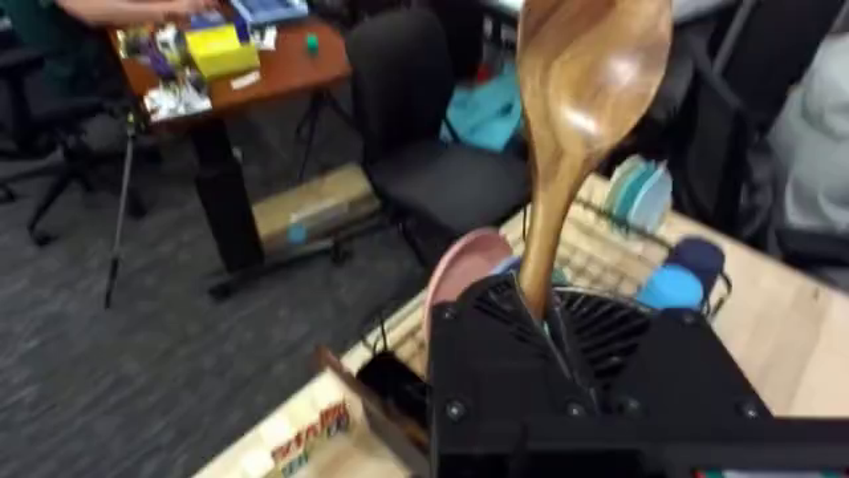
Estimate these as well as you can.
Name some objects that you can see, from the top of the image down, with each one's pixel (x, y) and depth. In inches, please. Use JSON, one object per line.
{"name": "yellow box", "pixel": [219, 51], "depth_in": 55.8}
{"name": "black office chair", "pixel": [403, 81], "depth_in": 61.1}
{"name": "black office chair", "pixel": [724, 112], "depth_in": 44.0}
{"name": "black office chair", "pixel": [45, 130], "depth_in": 74.4}
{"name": "black tripod", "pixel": [304, 132], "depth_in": 105.7}
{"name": "cardboard box", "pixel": [342, 197], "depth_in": 82.6}
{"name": "black wire dish rack", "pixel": [600, 252], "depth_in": 31.2}
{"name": "pink plate", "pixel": [472, 256], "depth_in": 23.7}
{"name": "blue cup", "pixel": [702, 256], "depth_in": 21.8}
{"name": "blue cup", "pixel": [671, 286], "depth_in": 20.4}

